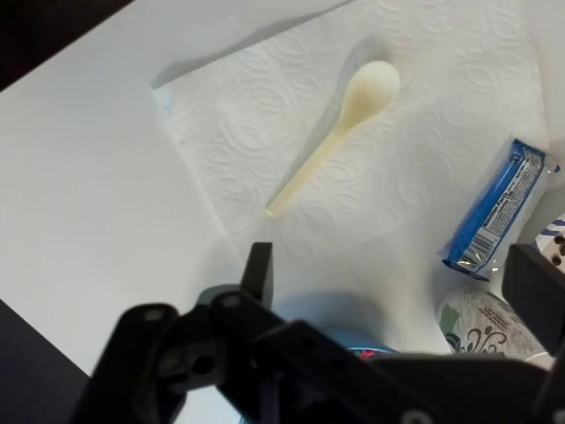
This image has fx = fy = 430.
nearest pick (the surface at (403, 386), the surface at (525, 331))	The surface at (403, 386)
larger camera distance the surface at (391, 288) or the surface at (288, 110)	The surface at (391, 288)
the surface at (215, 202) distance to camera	34.2 centimetres
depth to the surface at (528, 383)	8.5 centimetres
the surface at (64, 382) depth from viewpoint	39.1 centimetres
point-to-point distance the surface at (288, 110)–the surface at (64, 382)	30.7 centimetres
